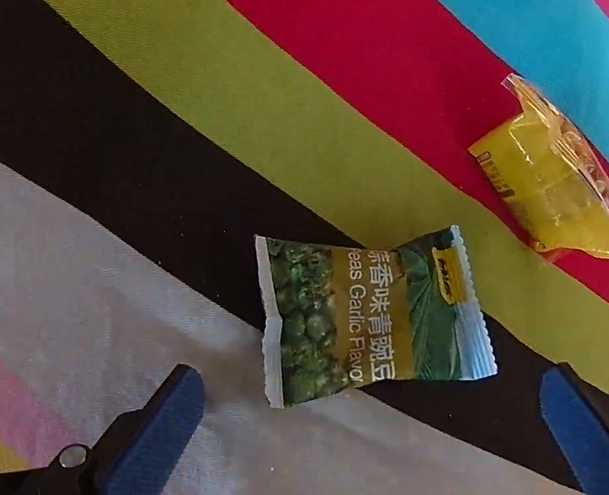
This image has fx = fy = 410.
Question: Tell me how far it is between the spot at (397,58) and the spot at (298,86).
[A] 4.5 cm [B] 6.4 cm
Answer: A

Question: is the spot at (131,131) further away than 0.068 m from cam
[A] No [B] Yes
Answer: B

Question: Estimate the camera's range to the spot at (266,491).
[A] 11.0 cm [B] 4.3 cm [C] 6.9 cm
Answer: A

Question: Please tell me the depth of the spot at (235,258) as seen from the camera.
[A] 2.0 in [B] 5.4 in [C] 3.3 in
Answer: B

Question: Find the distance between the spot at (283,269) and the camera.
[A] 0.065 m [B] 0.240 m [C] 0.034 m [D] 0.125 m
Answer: D

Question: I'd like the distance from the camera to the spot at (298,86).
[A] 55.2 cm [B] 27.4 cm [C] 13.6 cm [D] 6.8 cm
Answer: C

